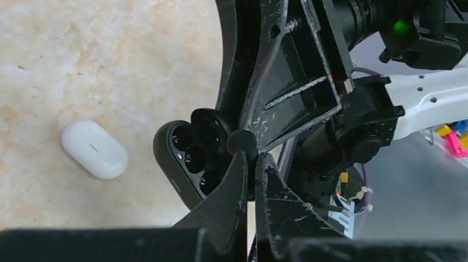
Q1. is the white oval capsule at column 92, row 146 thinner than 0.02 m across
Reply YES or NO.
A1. NO

